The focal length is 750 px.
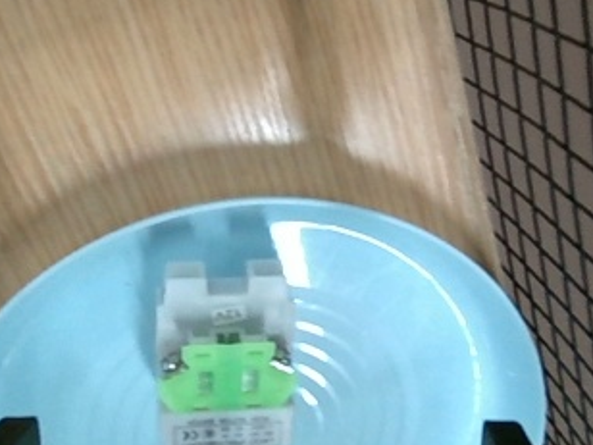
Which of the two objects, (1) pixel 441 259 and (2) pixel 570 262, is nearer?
(1) pixel 441 259

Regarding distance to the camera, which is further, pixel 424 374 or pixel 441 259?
pixel 424 374

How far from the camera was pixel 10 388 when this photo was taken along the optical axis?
0.699 ft

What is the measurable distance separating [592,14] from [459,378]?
8.89 inches

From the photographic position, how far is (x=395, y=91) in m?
0.20

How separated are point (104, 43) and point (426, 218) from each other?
10.5 centimetres

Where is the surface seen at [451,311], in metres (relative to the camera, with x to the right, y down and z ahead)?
(0.047, 0.027, 0.228)

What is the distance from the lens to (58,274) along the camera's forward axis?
19.6cm

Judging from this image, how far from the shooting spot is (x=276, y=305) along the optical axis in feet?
0.65

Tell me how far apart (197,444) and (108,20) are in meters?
0.11

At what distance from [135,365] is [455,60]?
0.13m

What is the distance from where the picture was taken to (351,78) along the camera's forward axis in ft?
0.66

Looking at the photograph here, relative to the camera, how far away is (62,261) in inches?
7.55

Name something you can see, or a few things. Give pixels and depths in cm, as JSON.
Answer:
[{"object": "button", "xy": [228, 382], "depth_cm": 19.1}, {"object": "plate", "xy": [428, 345], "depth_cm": 23.3}]

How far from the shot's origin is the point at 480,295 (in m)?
0.22

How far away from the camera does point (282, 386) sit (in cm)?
19.4

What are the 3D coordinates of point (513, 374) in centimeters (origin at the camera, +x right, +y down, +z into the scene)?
(6.7, 4.7, 23.3)

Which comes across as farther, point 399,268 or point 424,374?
point 424,374
